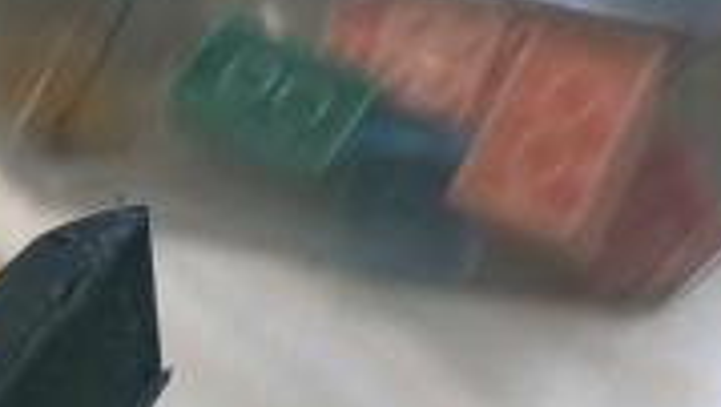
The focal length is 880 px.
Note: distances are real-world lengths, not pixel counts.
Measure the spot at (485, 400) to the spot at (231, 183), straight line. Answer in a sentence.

The estimated distance from the spot at (231, 183) to the spot at (485, 400) is 86 mm.

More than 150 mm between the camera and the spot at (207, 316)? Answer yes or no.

Yes.

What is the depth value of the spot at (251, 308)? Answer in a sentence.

The distance between the lens and the spot at (251, 308) is 229 mm.

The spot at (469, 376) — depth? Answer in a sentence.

The camera depth at the spot at (469, 376) is 219 mm.

